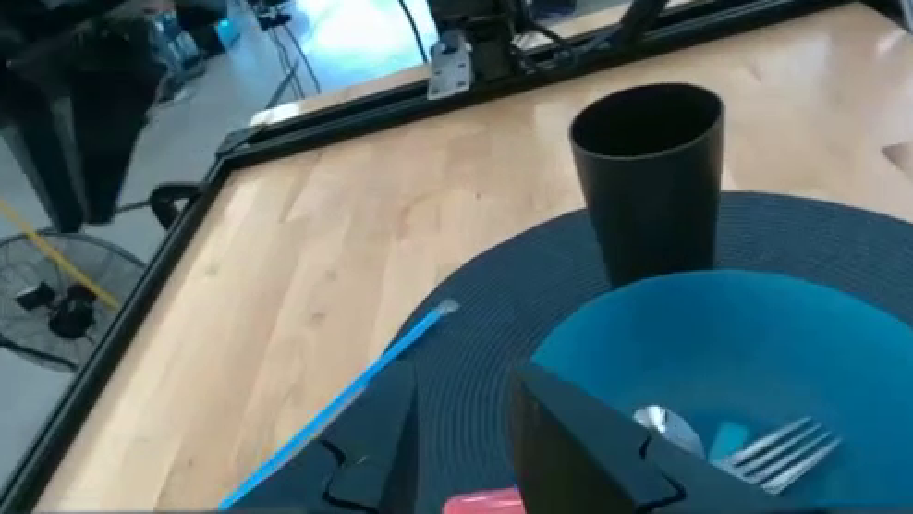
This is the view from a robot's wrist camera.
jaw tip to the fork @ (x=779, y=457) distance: 244 millimeters.
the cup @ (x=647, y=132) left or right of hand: Right.
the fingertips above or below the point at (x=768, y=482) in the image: Above.
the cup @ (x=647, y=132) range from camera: 338 millimeters.
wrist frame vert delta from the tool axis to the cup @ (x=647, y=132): Up 17 millimeters.
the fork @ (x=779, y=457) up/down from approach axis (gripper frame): Down 118 millimeters.
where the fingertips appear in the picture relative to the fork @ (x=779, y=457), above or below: Above.
